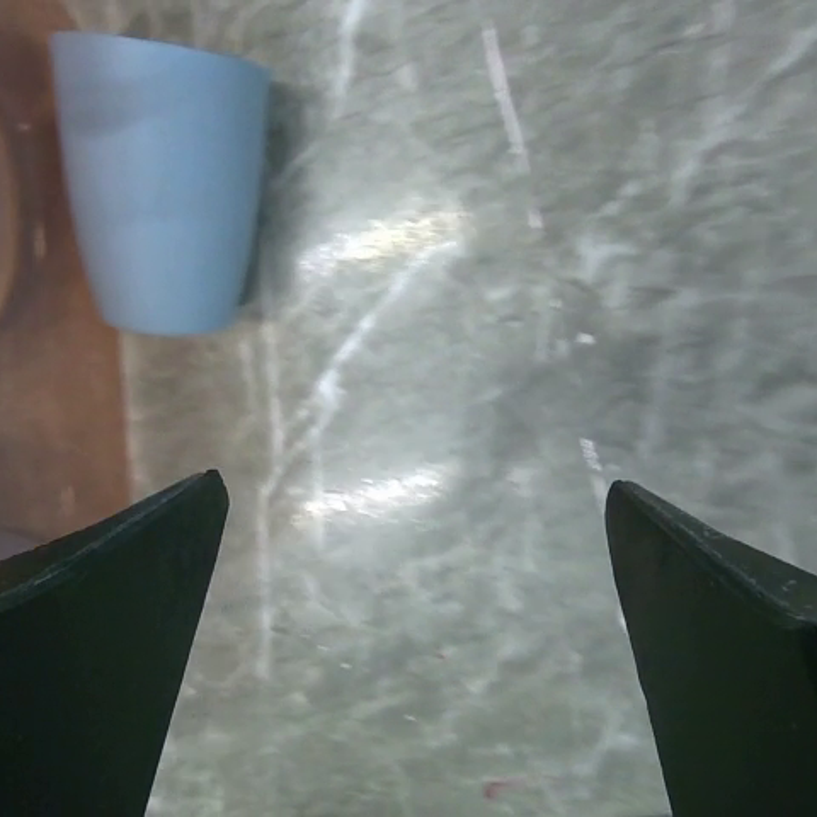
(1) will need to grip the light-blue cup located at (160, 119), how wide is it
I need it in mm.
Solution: 70mm
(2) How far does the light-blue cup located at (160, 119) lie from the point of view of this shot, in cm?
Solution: 23cm
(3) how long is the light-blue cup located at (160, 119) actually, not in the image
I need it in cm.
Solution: 10cm
